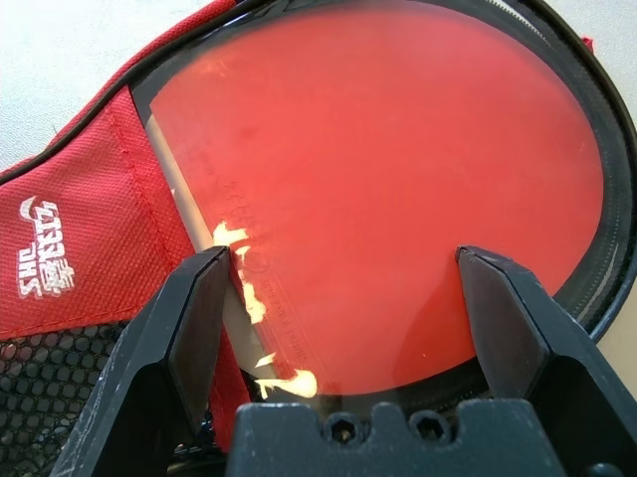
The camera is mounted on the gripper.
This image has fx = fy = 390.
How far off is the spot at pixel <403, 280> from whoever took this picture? 12.7 centimetres
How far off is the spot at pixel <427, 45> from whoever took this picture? 15.4 centimetres
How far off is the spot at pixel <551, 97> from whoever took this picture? 14.7 centimetres
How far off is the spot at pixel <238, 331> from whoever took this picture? 12.4 centimetres
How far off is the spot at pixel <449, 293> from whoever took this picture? 12.6 centimetres
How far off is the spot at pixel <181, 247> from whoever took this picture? 12.7 centimetres
